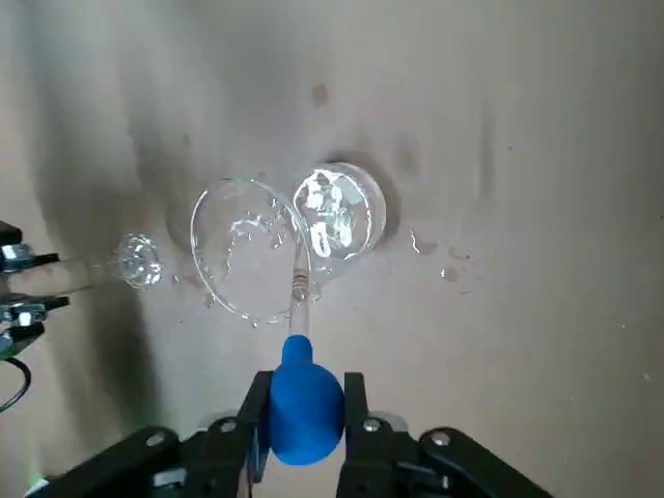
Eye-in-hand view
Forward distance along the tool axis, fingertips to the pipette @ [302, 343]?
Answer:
0.6 centimetres.
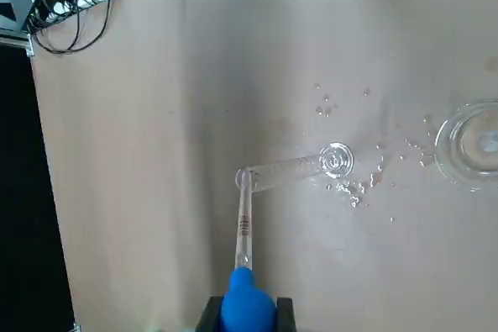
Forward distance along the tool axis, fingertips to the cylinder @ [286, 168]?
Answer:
26.5 centimetres.
